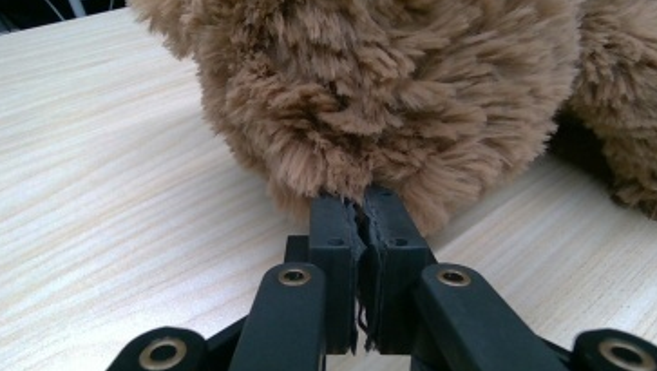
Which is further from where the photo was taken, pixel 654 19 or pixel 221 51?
pixel 654 19

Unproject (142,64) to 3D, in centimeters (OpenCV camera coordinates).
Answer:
(-13.5, -8.8, 28.2)

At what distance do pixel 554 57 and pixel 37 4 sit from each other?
1912 mm

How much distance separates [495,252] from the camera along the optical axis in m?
0.153

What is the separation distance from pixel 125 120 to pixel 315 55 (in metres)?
0.178

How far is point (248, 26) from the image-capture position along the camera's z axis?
3.56 inches

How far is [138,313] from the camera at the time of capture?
0.133m

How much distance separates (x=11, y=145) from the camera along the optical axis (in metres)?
0.208

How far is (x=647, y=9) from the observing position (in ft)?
0.488

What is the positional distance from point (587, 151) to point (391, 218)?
164 millimetres

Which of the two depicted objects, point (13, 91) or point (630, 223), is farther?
point (13, 91)

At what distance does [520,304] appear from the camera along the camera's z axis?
0.136m

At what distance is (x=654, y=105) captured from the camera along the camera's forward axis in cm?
14.6

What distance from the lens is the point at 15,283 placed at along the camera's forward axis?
143mm

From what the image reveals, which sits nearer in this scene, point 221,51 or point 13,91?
point 221,51

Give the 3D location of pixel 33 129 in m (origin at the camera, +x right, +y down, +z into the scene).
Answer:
(-0.169, -0.032, 0.220)

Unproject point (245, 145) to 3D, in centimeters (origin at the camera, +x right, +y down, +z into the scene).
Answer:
(-2.4, -1.1, 11.3)

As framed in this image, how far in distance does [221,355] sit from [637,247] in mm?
165

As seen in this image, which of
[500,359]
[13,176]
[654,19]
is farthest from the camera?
[13,176]

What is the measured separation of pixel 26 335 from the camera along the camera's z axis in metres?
0.127

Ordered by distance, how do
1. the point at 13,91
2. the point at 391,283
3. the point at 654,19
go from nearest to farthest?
the point at 391,283 < the point at 654,19 < the point at 13,91

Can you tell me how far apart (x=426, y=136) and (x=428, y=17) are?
2.7 cm

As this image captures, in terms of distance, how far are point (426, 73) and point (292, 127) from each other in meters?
0.034
